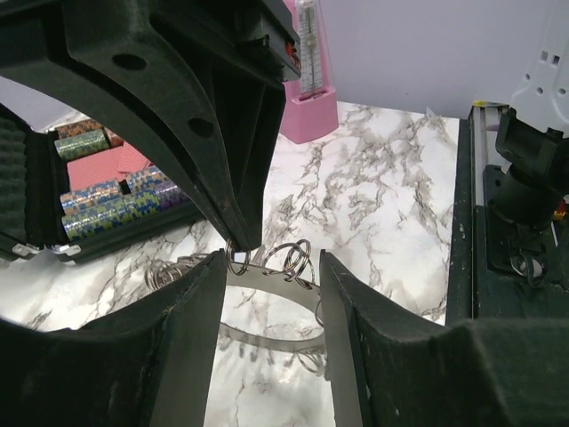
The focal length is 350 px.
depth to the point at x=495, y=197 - 436 mm
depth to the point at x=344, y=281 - 109 mm
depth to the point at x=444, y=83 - 638 mm
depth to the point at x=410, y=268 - 382 mm
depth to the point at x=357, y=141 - 569 mm
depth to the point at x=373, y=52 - 643 mm
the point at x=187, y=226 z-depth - 437 mm
